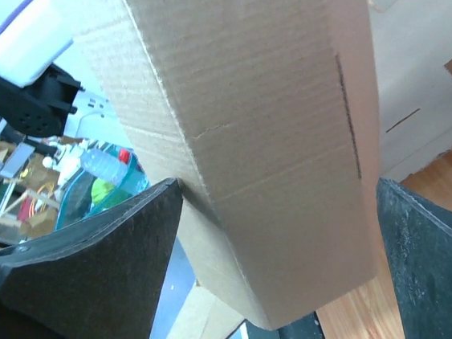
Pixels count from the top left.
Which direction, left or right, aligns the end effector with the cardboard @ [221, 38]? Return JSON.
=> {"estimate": "left"}
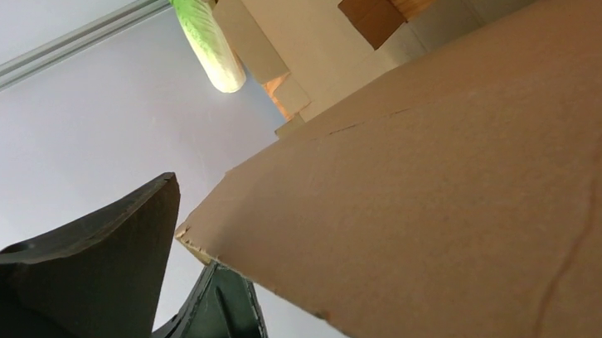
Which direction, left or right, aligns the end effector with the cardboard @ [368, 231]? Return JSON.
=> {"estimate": "right"}
